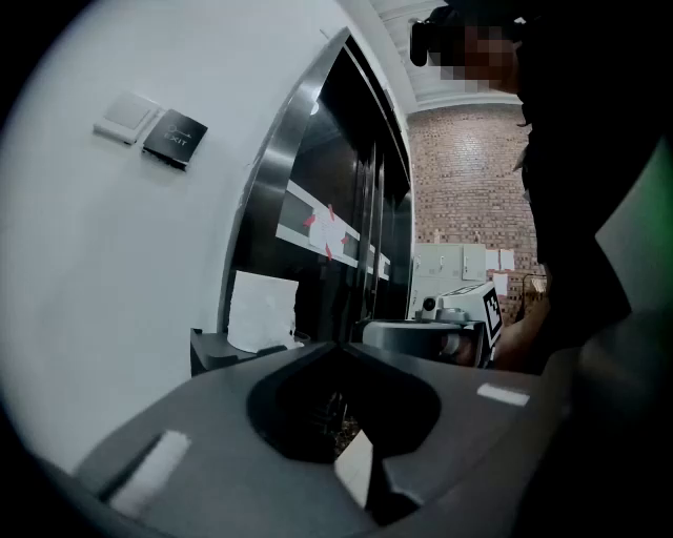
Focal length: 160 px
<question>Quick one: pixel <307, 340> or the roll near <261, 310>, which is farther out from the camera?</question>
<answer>pixel <307, 340></answer>
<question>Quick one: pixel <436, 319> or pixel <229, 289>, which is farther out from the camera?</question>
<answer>pixel <229, 289></answer>
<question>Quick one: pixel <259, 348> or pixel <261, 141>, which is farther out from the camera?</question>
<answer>pixel <261, 141></answer>
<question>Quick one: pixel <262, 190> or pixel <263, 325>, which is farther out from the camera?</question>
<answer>pixel <262, 190></answer>
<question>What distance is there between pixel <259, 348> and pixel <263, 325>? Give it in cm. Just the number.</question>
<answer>3.1</answer>
